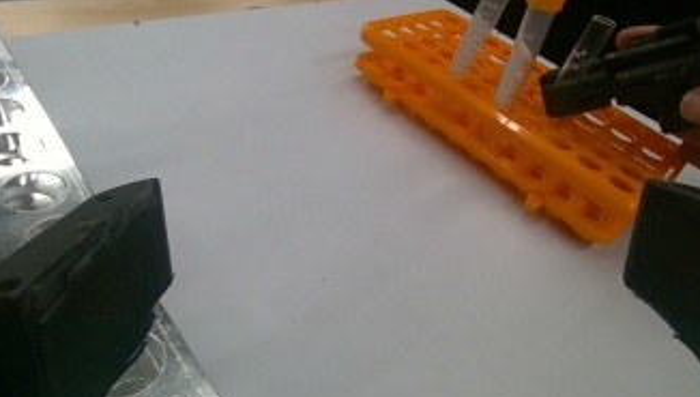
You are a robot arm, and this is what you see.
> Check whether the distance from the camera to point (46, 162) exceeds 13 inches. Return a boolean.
false
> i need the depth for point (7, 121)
6.7 inches
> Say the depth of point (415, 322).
9.4 inches
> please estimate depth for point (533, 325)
10.1 inches
